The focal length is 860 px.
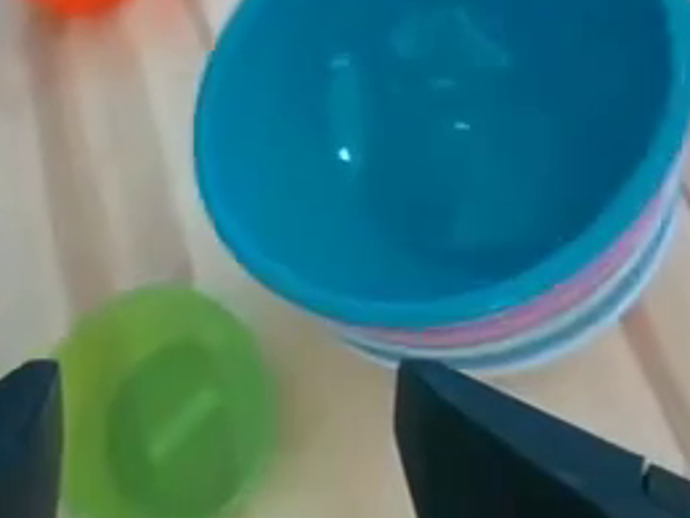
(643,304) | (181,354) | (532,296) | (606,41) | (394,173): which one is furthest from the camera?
(181,354)

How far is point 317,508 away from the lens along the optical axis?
39.5 cm

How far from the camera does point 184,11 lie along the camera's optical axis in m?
0.510

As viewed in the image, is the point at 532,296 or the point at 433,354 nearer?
the point at 532,296

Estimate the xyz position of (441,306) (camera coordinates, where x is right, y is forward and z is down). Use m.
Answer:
(0.026, 0.258, 0.014)

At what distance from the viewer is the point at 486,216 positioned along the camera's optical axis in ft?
1.129

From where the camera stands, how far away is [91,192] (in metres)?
0.486

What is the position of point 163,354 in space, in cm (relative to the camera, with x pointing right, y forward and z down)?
(-9.3, 43.6, 4.9)

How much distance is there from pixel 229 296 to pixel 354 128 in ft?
0.439

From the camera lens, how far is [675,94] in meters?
0.253

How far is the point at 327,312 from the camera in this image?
10.48 inches

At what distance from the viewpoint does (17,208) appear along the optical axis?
498 mm

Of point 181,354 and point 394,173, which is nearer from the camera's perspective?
point 394,173

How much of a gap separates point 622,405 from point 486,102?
0.136 meters

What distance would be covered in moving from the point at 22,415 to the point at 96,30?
48.7 centimetres

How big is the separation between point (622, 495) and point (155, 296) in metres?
0.350

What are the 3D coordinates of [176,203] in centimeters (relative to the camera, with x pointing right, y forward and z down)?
(-9.2, 46.7, -3.0)

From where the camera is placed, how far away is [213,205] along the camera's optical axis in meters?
0.283

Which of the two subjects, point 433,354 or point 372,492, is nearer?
point 433,354

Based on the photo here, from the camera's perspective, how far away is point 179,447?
41.8 cm

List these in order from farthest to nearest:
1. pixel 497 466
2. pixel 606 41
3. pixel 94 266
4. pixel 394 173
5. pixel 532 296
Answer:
1. pixel 94 266
2. pixel 394 173
3. pixel 606 41
4. pixel 532 296
5. pixel 497 466

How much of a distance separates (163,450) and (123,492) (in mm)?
29

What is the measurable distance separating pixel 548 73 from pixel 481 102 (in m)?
0.028
